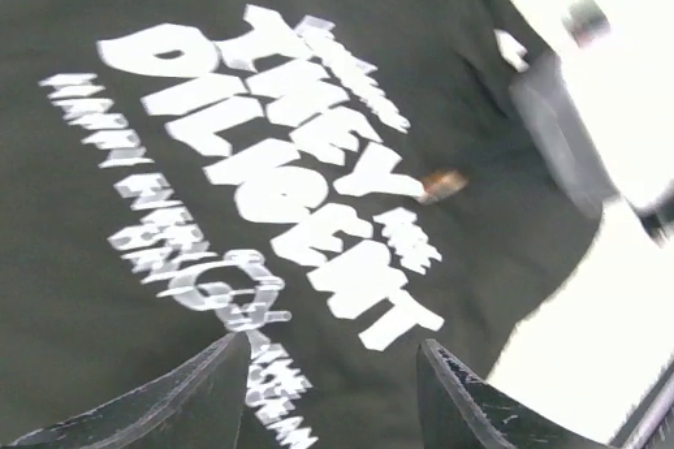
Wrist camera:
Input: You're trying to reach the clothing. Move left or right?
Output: Left.
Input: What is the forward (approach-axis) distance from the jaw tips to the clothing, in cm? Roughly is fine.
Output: 13 cm.
